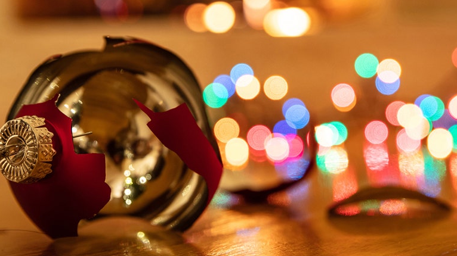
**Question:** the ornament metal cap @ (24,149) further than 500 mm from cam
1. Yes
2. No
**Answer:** 2.

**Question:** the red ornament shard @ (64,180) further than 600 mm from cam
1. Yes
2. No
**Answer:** 2.

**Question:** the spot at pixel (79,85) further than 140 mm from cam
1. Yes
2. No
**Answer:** 1.

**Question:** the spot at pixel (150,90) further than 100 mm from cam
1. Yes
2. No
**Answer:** 1.

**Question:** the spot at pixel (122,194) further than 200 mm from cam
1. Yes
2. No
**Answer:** 1.

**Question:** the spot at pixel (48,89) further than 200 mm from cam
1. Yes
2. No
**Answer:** 1.

